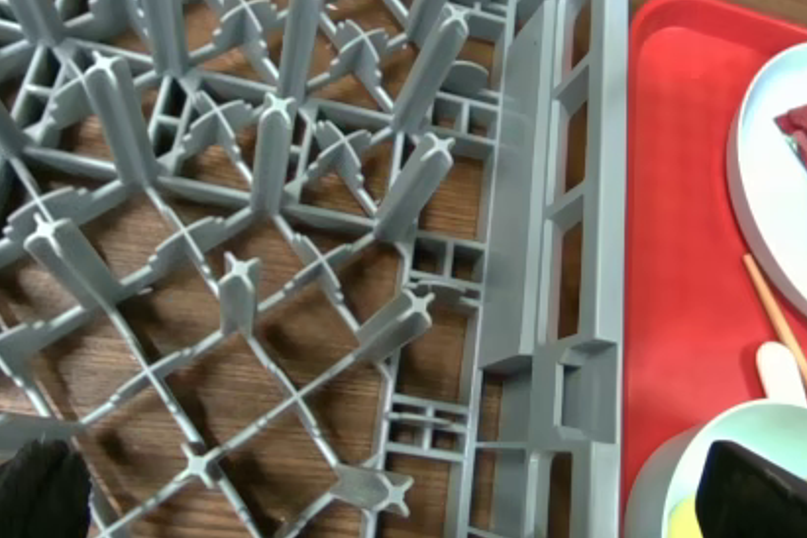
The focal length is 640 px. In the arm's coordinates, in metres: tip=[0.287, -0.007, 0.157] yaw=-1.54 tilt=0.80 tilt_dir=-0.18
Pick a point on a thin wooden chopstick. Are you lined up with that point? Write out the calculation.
Thin wooden chopstick: at (788, 338)
Going straight down, the gripper lands at: (298, 467)
Error right in the picture ~ 0.237 m
Error up in the picture ~ 0.062 m
Picture right, in the arm's axes = (cos(yaw), sin(yaw)) = (cos(-1.54), sin(-1.54)) = (0.031, -1.000)
Picture up, in the arm's axes = (-sin(yaw), cos(yaw)) = (1.000, 0.031)
Move = error right * picture right + error up * picture up = 0.237 * (0.031, -1.000) + 0.062 * (1.000, 0.031) = (0.069, -0.235) m
Target = tip + move = (0.287, -0.007) + (0.069, -0.235) = (0.356, -0.242) m
Length of the move = sqrt(0.069**2 + (-0.235)**2) = 0.245 m
Lined up (within 0.02 m)? 0.245 >= 0.02, so no
